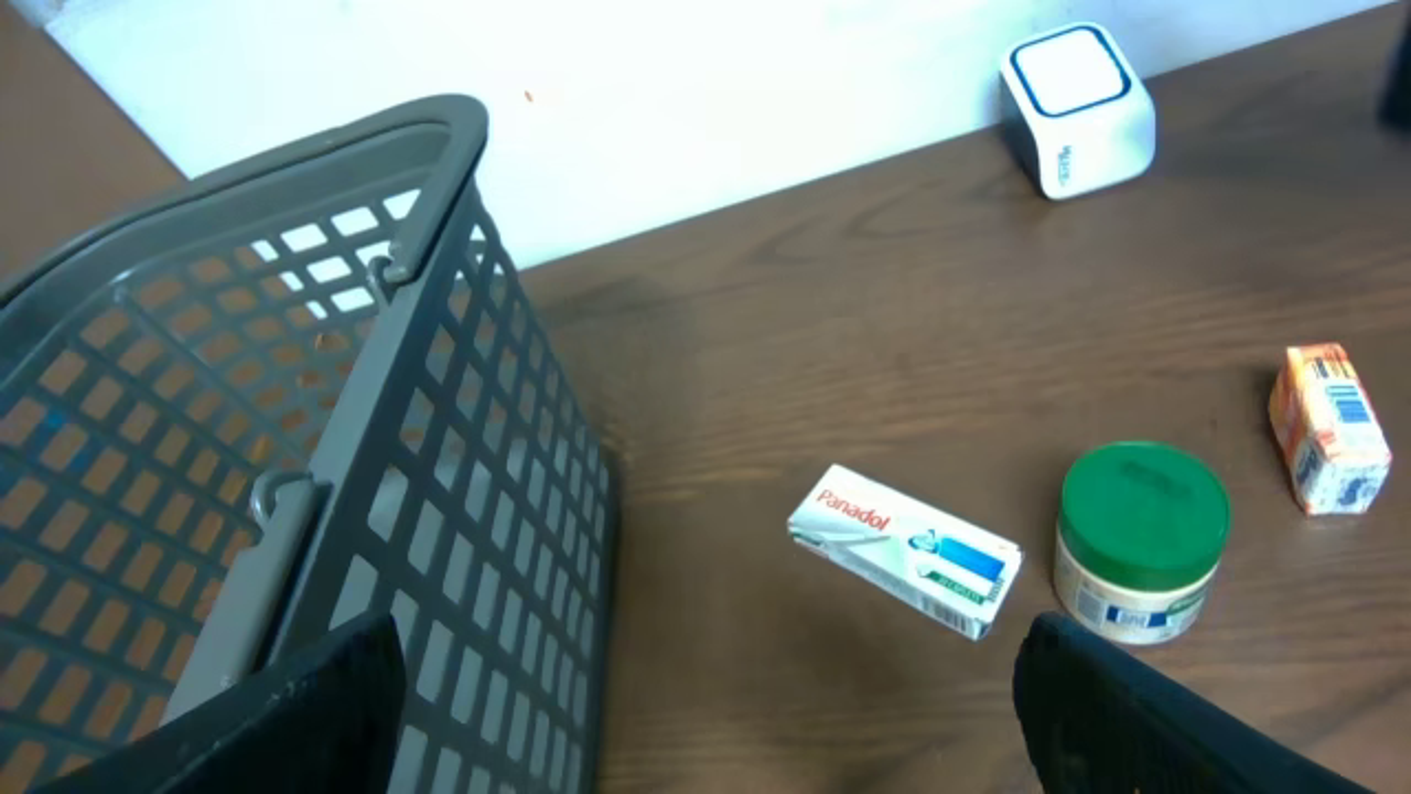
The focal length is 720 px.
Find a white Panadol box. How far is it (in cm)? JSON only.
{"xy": [905, 543], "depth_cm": 39.2}
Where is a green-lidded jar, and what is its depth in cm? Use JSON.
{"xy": [1143, 517], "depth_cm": 30.7}
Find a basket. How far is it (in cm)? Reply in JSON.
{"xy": [287, 398], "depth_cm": 47.3}
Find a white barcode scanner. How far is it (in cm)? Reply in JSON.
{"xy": [1081, 111], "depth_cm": 54.1}
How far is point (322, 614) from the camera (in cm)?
18.1
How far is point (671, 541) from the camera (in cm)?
47.5
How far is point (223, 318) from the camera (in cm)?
42.3
